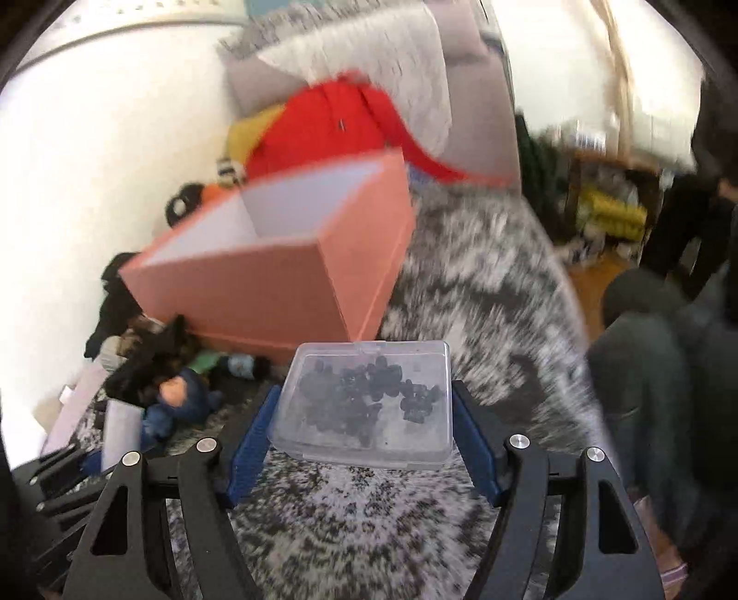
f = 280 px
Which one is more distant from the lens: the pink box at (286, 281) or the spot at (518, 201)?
The spot at (518, 201).
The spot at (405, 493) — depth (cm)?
15.9 cm.
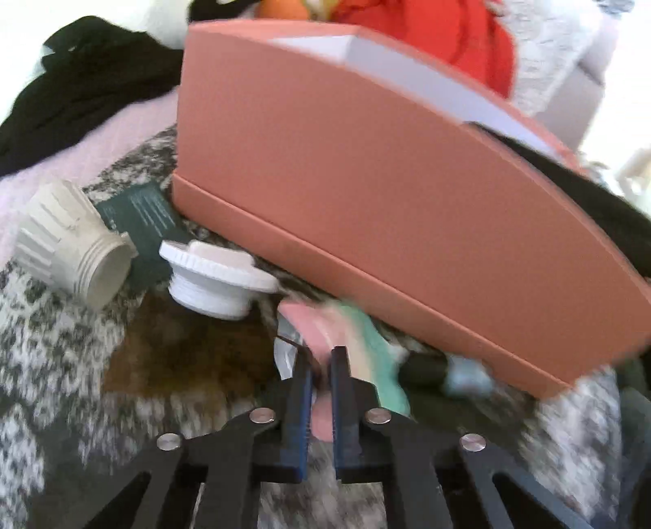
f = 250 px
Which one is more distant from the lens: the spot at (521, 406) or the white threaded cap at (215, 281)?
The spot at (521, 406).
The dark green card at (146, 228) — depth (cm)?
13.1 cm.
